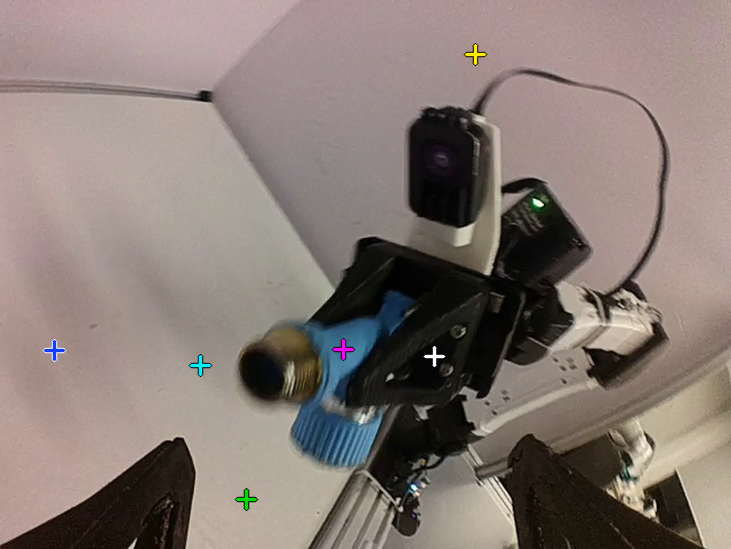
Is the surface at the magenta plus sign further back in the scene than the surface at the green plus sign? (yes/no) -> No
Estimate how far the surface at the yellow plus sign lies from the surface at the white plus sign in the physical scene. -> I get 61.5 cm.
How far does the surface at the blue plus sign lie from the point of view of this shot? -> 27.8 cm, roughly.
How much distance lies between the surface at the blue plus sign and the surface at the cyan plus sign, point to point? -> About 16.7 cm.
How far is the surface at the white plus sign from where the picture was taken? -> Around 19.1 cm.
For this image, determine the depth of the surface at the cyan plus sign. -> The depth is 40.5 cm.
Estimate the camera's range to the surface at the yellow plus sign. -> Approximately 60.1 cm.
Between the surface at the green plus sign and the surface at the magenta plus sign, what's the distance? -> approx 31.6 cm
